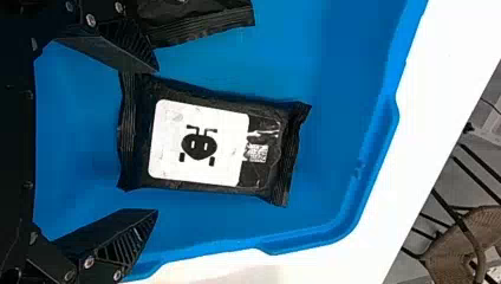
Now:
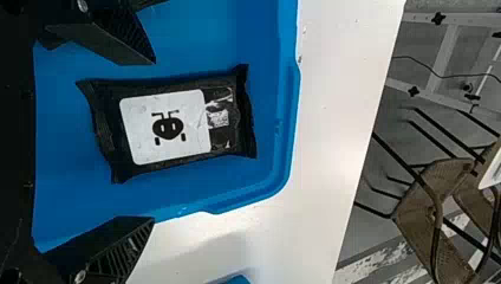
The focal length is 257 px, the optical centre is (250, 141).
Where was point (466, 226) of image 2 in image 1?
out of view
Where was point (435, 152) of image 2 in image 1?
[481, 195]
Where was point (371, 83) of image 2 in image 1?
[450, 124]
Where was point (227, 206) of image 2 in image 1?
[285, 247]
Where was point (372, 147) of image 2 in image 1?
hidden
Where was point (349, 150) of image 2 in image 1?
[409, 193]
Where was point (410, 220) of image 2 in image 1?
[442, 266]
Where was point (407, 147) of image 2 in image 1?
[446, 184]
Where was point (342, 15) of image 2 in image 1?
[436, 48]
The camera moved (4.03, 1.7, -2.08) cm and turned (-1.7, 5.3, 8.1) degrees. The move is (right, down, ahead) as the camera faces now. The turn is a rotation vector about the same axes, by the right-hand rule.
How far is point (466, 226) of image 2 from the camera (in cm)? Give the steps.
Match in image 1: out of view, so can't triangulate
Estimated depth ≈ 332.0 cm
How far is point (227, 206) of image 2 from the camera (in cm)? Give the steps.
Match in image 1: (285, 247)
Lens distortion: small
With the camera's turn undone = (285, 247) rotated by (1.7, -5.3, -8.1) degrees = (275, 233)
Shift in x = 275 - 227 = 48 px
Pixels from centre = 275 - 250 = 25 px
Depth = (focal length * move right - pixels from centre * move ahead) / shift = (257 * 4.03 - 25 * (-2.08)) / 48 = (1035.71 - (-52)) / 48 = 1087.71 / 48 = 22.7 cm
